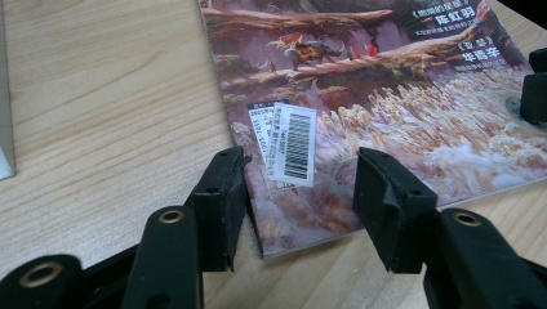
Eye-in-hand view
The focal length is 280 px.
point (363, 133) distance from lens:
11.7 cm
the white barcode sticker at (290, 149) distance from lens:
10.3 cm
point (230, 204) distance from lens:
7.5 cm
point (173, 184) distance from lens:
10.8 cm
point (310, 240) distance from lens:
9.2 cm
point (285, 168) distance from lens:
9.9 cm
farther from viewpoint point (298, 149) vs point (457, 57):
point (457, 57)
